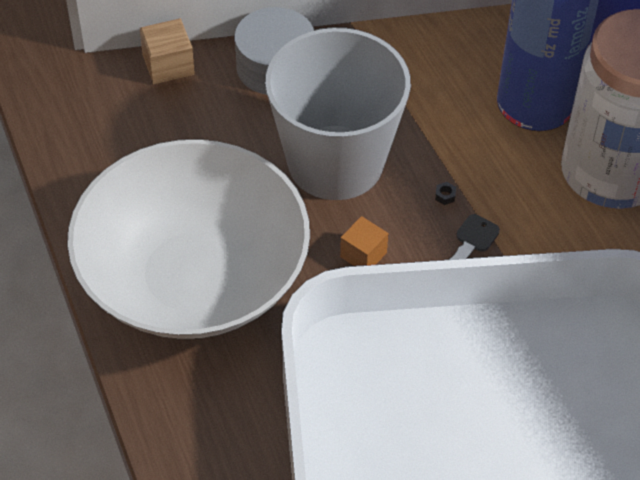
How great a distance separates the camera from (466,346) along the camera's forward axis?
3.018ft

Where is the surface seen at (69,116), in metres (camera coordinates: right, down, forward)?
(-0.170, -0.084, 1.029)

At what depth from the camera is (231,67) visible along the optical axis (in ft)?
3.469

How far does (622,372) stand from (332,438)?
18.0cm

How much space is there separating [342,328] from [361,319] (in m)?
0.013

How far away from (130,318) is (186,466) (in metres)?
0.096

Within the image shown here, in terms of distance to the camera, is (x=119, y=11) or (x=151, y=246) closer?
(x=151, y=246)

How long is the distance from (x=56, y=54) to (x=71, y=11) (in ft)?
0.136

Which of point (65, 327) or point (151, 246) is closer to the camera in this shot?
point (151, 246)

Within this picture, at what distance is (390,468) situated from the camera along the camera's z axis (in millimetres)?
871

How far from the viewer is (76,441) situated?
1800mm

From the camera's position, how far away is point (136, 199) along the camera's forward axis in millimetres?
961

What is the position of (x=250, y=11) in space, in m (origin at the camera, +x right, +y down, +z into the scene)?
(-0.048, -0.159, 1.058)

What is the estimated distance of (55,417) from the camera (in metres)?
1.818

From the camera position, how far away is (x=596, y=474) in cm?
87.0

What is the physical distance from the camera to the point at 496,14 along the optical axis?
3.573 feet

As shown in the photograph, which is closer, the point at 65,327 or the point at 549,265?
the point at 549,265
